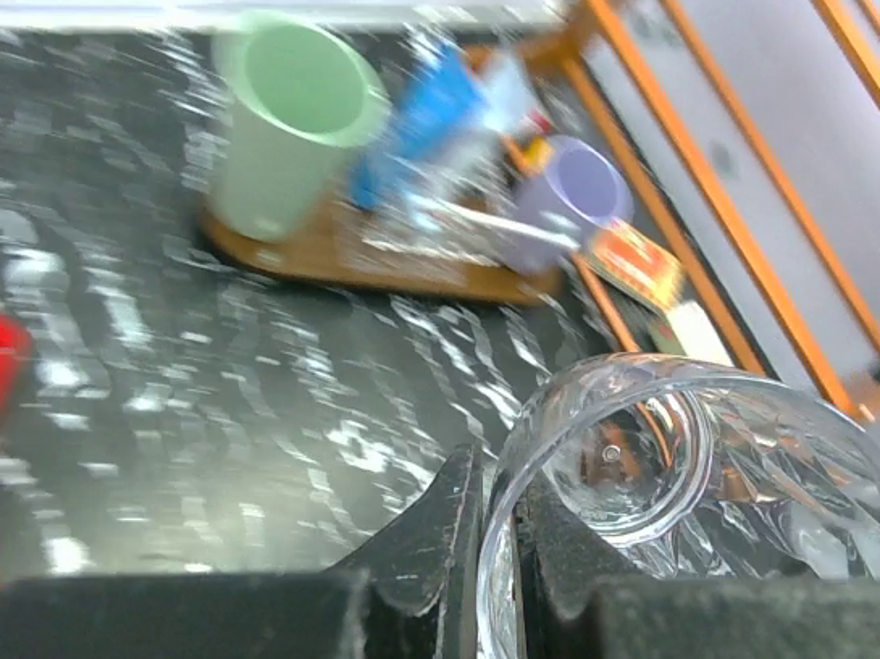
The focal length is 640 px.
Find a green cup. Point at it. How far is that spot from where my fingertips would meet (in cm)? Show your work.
Where the fingertips would meet: at (497, 462), depth ≈ 14.9 cm
Green cup: at (310, 104), depth ≈ 39.9 cm
Forward = object depth - fingertip depth = 39.9 - 14.9 = 25.0 cm
Right of the fingertips ≈ -12.1 cm
Down from the fingertips ≈ -19.5 cm
Straight-line distance = √(forward² + right² + down²) = √(25.0² + (-12.1)² + (-19.5)²) = 33.9 cm
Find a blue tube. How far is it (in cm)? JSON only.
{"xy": [440, 99], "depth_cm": 41.1}
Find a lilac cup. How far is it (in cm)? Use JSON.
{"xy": [583, 175], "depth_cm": 52.7}
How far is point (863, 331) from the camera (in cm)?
60.6
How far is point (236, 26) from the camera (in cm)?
53.9
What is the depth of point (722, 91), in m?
0.598
